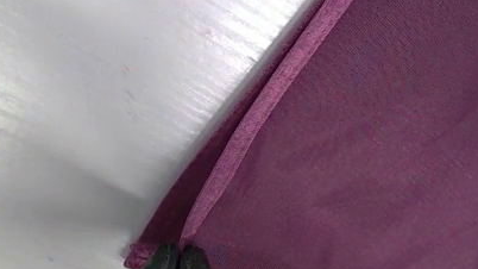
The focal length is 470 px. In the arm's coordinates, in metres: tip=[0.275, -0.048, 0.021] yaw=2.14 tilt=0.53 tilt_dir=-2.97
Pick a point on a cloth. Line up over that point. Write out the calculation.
Cloth: pixel (388, 196)
Where the gripper would land: (174, 236)
Error right in the picture ≈ 0.080 m
Error up in the picture ≈ 0.008 m
Picture right, in the arm's axes = (cos(yaw), sin(yaw)) = (cos(2.14), sin(2.14)) = (-0.539, 0.842)
Picture up, in the arm's axes = (-sin(yaw), cos(yaw)) = (-0.842, -0.539)
Move = error right × picture right + error up × picture up = 0.080 × (-0.539, 0.842) + 0.008 × (-0.842, -0.539) = (-0.050, 0.063) m
New position = tip + move = (0.275, -0.048) + (-0.050, 0.063) = (0.225, 0.015) m
Length of the move = √((-0.050)² + 0.063²) = 0.080 m
Already lined up (within 0.02 m)? 0.080 ≥ 0.02, so no
